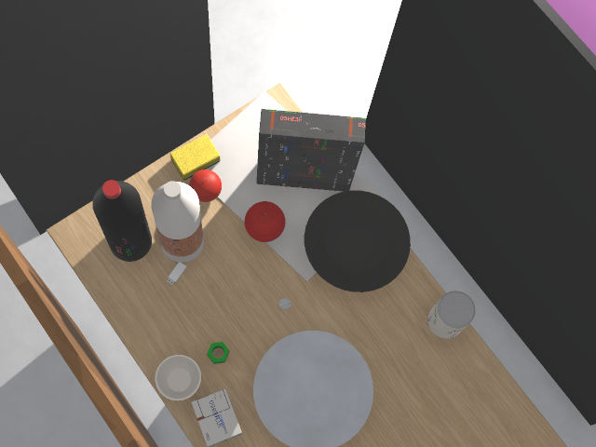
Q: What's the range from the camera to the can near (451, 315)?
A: approx. 1.81m
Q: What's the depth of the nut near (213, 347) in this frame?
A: approx. 1.85m
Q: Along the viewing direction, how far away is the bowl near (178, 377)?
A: approx. 1.84m
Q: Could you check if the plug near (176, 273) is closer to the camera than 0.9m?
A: no
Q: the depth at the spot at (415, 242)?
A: approx. 2.79m
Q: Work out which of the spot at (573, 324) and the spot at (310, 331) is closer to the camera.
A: the spot at (310, 331)
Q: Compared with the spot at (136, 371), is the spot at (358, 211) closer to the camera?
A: yes
